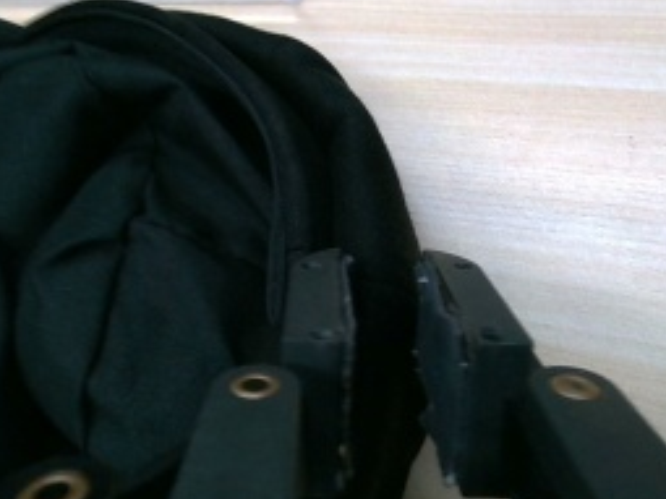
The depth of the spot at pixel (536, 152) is 17.0 centimetres.
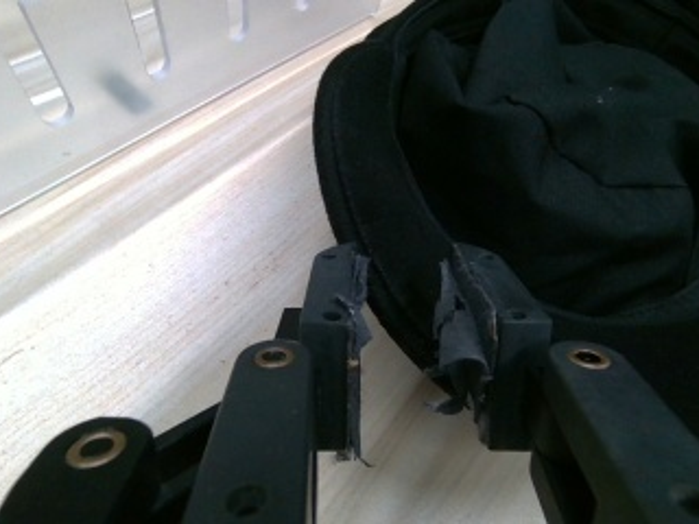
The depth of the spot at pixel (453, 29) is 20.4 centimetres.
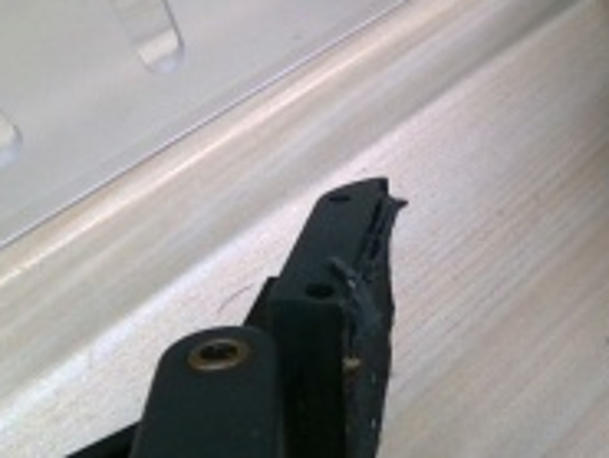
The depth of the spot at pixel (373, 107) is 19.8 centimetres.
